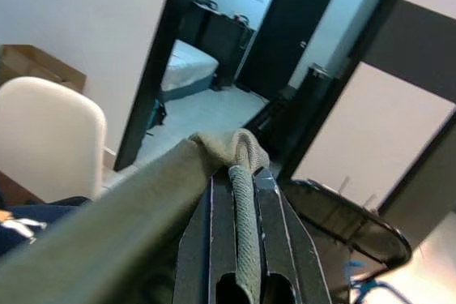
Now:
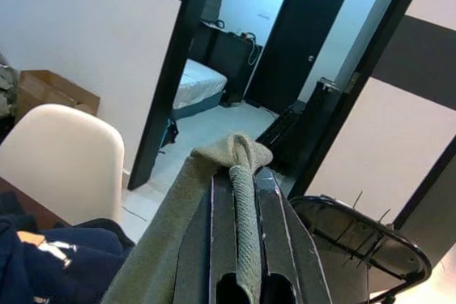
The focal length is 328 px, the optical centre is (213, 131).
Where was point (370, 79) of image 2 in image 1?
[361, 64]
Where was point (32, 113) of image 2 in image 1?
[8, 86]
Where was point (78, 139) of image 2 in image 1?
[58, 115]
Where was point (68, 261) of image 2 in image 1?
[34, 239]
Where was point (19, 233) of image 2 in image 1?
out of view
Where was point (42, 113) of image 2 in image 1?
[18, 86]
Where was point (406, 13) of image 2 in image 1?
out of view
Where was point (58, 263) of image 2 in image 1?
[23, 241]
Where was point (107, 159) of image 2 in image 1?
[87, 136]
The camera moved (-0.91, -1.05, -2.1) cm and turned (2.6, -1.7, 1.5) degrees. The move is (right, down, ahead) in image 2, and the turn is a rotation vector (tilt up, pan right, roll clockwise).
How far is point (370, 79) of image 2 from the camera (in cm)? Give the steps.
In image 1: (361, 64)
Lens distortion: small
With the camera's turn undone = (361, 64) rotated by (-2.6, 1.7, -1.5) degrees = (370, 75)
Parallax in y = 75 - 79 = -4 px, too small to triangulate
Depth by eye: about 116.9 cm
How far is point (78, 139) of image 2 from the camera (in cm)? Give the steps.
In image 1: (58, 115)
Lens distortion: small
With the camera's turn undone = (58, 115) rotated by (-2.6, 1.7, -1.5) degrees = (70, 134)
Parallax in x = 70 - 78 = -8 px, too small to triangulate
Depth by eye: about 67.0 cm
